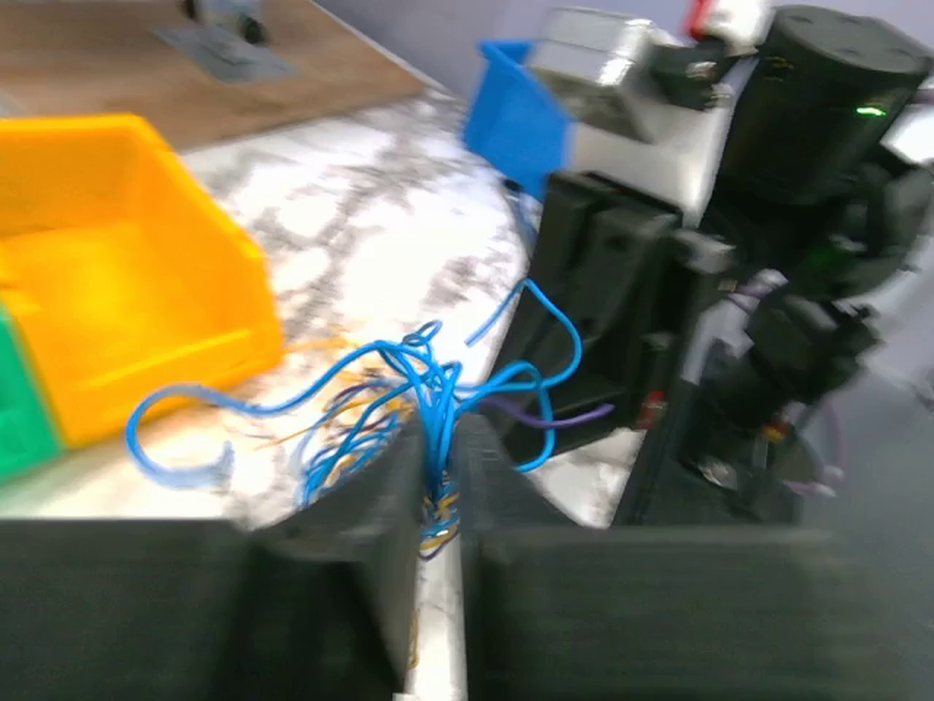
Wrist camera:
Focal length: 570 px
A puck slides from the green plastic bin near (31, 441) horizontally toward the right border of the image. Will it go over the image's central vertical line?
yes

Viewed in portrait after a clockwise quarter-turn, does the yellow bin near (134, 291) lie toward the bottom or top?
top

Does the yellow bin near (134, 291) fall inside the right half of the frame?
no

